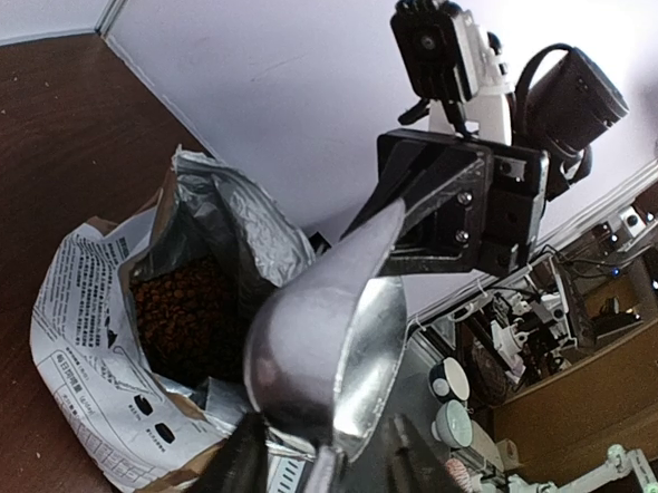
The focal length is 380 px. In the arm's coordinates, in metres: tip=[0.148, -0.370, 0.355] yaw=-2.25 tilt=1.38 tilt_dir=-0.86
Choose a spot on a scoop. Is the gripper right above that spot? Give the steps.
Scoop: at (325, 347)
Where the gripper would land: (84, 490)
Offset right in the picture ≈ -0.021 m (as if seen from straight overhead; perspective puts the point's pixel right of the landing spot)
Offset up in the picture ≈ 0.007 m
Picture right, in the arm's axes = (cos(yaw), sin(yaw)) = (cos(-2.25), sin(-2.25)) = (-0.628, -0.778)
Picture up, in the arm's axes = (-sin(yaw), cos(yaw)) = (0.778, -0.628)
Move = offset right · picture right + offset up · picture up = -0.021 · (-0.628, -0.778) + 0.007 · (0.778, -0.628) = (0.019, 0.012) m
Target = tip + move = (0.148, -0.370) + (0.019, 0.012) = (0.167, -0.358) m
Length of the move = √(0.019² + 0.012²) = 0.022 m
Lined up (within 0.02 m)? 0.022 ≥ 0.02, so no
